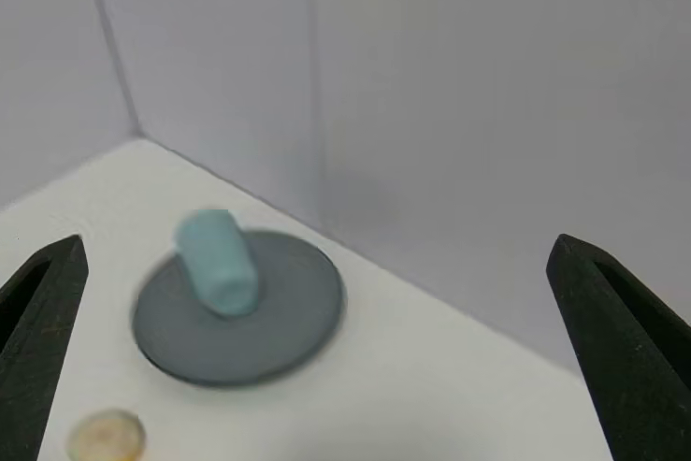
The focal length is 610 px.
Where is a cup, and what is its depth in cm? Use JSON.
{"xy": [218, 262], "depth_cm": 63.4}
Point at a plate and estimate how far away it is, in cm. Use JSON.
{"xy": [295, 314], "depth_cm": 66.5}
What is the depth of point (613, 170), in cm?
44.4
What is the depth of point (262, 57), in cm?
64.5
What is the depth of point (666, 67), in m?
0.370
